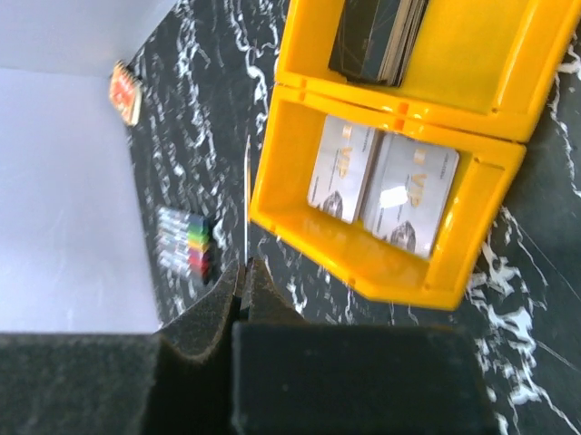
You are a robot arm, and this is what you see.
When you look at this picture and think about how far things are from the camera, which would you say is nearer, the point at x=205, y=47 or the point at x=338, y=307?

point at x=338, y=307

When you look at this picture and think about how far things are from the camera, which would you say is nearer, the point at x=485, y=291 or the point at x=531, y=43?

point at x=531, y=43

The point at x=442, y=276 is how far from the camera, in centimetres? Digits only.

27.4

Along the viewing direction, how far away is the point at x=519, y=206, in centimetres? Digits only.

27.5

